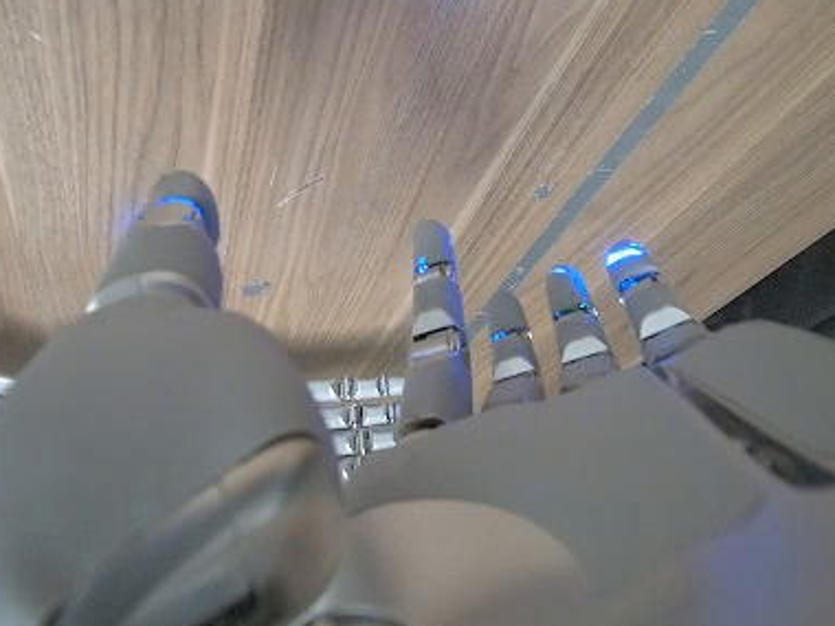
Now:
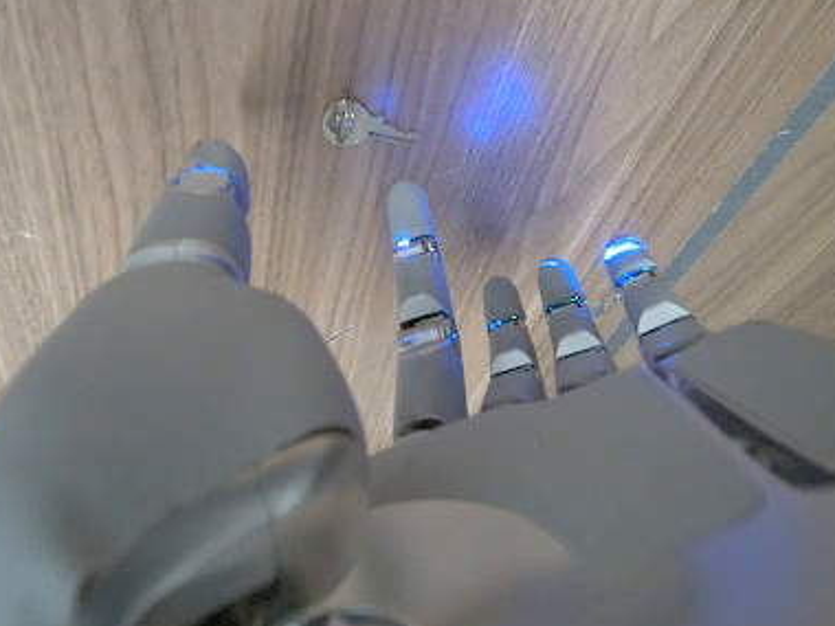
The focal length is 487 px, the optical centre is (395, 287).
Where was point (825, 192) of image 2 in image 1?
[744, 98]
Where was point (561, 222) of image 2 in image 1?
[514, 95]
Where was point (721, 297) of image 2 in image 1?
[650, 194]
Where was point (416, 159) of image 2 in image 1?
[389, 9]
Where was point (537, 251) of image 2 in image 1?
[490, 122]
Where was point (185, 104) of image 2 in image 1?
out of view
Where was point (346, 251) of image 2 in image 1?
[322, 96]
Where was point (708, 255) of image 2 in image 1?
[641, 148]
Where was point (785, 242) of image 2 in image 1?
[708, 145]
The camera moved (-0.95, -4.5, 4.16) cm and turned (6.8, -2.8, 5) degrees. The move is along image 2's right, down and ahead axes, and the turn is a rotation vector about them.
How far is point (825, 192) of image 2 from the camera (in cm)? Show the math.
Same point in image 1: (744, 98)
Lens distortion: small, but non-square pixels can throw off triangulation
Estimated depth: about 27.0 cm
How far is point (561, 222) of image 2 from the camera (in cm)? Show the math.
Same point in image 1: (514, 95)
Lens distortion: small, but non-square pixels can throw off triangulation
Estimated depth: about 25.1 cm
